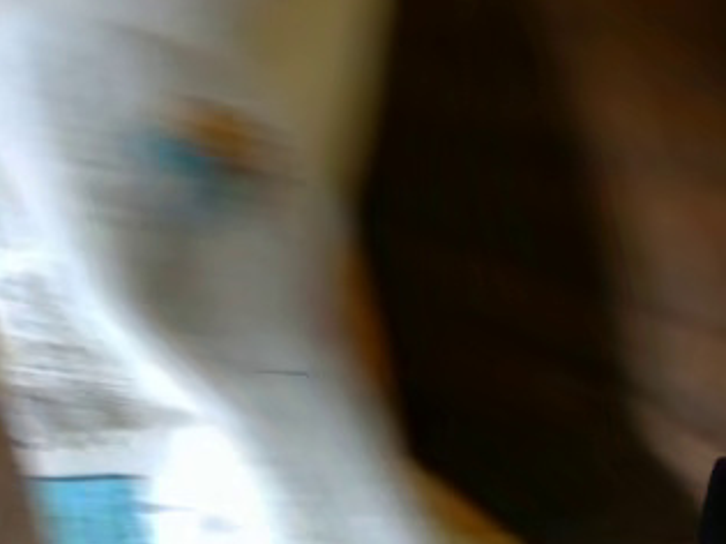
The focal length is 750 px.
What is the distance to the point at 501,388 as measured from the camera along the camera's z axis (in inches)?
5.89

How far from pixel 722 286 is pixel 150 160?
0.324 ft

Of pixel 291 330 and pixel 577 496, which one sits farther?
pixel 577 496

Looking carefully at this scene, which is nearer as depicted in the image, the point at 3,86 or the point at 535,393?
the point at 3,86

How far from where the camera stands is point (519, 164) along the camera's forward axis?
139 millimetres

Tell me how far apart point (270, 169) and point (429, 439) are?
0.07m

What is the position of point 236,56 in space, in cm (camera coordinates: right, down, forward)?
(-1.9, -3.2, 11.0)

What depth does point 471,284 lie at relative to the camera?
0.482ft

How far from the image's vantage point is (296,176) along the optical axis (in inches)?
4.55

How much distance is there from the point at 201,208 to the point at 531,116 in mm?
63

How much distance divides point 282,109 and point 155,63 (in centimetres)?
2.0

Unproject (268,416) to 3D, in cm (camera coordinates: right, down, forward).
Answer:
(-1.5, 2.2, 11.3)

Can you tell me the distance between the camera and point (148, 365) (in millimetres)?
112

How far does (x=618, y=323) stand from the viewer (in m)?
0.14

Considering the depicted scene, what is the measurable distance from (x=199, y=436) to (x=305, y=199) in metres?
0.04

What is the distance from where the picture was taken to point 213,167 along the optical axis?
0.362ft

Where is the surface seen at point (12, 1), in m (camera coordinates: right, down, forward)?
(-0.052, -0.040, 0.106)

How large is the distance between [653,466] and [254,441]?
0.256 ft

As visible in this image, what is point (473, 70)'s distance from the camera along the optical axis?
13.8 centimetres

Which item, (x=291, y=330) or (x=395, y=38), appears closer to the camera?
(x=291, y=330)

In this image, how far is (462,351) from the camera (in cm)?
15.1
